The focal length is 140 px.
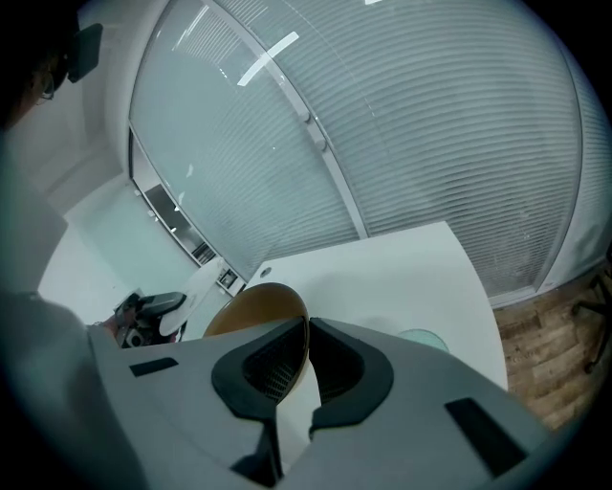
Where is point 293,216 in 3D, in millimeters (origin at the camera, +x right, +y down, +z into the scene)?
(-62, -119, 633)

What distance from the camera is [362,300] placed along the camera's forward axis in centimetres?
31.1

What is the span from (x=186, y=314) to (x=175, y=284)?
77.18 inches

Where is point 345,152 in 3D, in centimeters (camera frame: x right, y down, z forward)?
(12.0, -28.2, 39.8)

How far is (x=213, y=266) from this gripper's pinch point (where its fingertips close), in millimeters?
197

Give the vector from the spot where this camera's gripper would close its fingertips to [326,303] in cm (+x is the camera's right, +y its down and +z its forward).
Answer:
(5.8, 10.4, 25.2)

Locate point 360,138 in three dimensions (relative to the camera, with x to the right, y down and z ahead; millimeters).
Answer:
(156, -309, 356)

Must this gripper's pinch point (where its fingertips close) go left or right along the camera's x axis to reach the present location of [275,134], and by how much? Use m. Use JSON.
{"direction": "left", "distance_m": 0.101}

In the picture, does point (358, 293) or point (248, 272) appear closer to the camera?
point (358, 293)

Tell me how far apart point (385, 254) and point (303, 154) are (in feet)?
1.352

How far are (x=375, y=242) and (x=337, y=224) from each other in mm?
190

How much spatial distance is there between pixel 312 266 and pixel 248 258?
0.662 metres

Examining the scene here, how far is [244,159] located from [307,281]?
0.545 meters

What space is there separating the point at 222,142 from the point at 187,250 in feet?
5.752

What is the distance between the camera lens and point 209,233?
0.985 meters

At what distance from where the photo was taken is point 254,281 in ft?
2.179

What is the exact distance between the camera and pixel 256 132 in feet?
1.432

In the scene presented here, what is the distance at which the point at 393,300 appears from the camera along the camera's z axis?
270 millimetres

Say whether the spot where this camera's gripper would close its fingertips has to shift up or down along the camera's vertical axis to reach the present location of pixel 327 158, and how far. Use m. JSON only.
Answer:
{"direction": "up", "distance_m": 0.318}

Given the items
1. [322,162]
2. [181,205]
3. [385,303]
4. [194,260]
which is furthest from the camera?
[194,260]

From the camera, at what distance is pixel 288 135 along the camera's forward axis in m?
0.418

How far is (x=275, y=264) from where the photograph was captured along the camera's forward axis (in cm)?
68.4

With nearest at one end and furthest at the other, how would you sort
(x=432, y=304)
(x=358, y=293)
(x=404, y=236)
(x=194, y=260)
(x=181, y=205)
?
(x=432, y=304), (x=358, y=293), (x=404, y=236), (x=181, y=205), (x=194, y=260)

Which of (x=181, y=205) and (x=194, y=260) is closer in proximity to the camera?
(x=181, y=205)

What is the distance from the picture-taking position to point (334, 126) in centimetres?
35.9

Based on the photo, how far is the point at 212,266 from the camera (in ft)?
0.746

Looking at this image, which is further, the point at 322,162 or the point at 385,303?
the point at 322,162
